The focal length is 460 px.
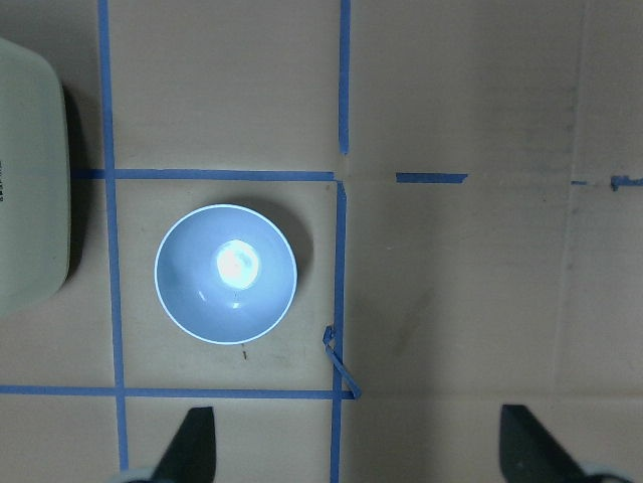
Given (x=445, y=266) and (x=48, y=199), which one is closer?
(x=48, y=199)

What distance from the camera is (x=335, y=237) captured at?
0.492 m

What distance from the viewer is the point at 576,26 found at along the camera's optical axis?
0.458 meters

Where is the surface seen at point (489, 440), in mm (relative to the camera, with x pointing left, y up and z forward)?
(-185, -224, 523)

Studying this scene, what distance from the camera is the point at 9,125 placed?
0.378m

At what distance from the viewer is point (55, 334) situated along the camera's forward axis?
0.507 meters

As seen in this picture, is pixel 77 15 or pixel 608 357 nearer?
pixel 77 15

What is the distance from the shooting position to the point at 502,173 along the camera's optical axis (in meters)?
0.479

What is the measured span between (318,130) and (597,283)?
13.25 inches

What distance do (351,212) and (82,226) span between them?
28.4 cm

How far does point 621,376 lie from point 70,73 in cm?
66.6

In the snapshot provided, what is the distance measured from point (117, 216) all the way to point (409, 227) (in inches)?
12.14

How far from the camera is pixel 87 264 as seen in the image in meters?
0.497

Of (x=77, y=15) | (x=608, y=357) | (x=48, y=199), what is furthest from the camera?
(x=608, y=357)

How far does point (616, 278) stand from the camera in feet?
1.620

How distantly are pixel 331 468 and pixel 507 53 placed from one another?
0.483 m

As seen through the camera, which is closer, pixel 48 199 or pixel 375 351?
pixel 48 199

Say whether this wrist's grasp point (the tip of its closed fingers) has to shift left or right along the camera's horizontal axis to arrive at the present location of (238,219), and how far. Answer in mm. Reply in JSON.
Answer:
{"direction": "left", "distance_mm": 100}

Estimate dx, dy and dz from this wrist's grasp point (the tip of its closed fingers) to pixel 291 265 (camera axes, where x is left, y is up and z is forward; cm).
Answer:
(4.5, 3.5, 29.7)

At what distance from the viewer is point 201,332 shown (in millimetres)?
459

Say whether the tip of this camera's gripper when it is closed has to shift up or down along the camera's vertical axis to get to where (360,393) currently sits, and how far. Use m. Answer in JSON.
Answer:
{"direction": "down", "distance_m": 0.111}

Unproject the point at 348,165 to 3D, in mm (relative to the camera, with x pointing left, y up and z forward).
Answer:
(-23, 78, 480)

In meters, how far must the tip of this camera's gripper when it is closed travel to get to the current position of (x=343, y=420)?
0.387

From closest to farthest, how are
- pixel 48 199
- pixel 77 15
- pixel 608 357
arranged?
pixel 48 199
pixel 77 15
pixel 608 357

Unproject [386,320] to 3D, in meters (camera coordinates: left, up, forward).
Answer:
(-0.065, -0.086, 0.504)

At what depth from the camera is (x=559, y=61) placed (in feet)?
1.518

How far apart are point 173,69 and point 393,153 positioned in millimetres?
237
